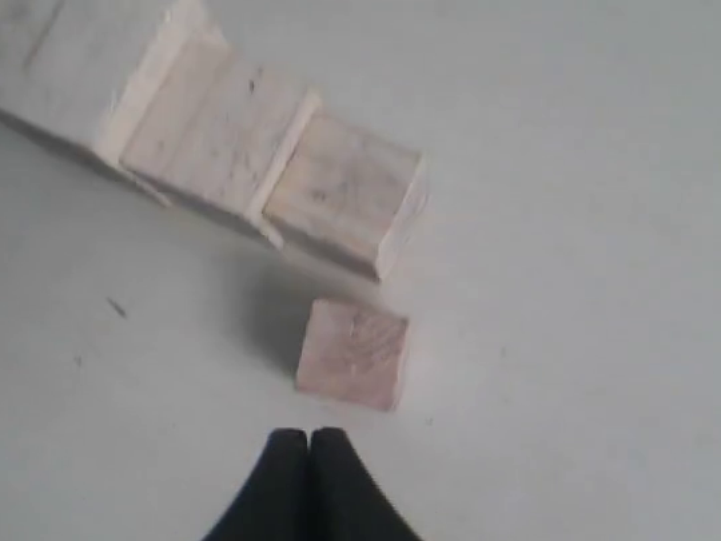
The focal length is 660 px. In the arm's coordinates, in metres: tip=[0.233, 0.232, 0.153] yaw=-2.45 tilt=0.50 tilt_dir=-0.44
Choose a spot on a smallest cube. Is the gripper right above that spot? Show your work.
Smallest cube: at (353, 353)
Going straight down, the gripper lands at: (380, 417)
Offset right in the picture ≈ -0.011 m
Offset up in the picture ≈ 0.023 m
Picture right, in the arm's axes = (cos(yaw), sin(yaw)) = (cos(-2.45), sin(-2.45)) = (-0.770, -0.638)
Picture up, in the arm's axes = (-sin(yaw), cos(yaw)) = (0.638, -0.770)
Move = offset right × picture right + offset up × picture up = -0.011 × (-0.770, -0.638) + 0.023 × (0.638, -0.770) = (0.023, -0.011) m
Target = tip + move = (0.233, 0.232) + (0.023, -0.011) = (0.256, 0.221) m
Length of the move = √(0.023² + (-0.011)²) = 0.025 m
Lined up (within 0.02 m)? 0.025 ≥ 0.02, so no
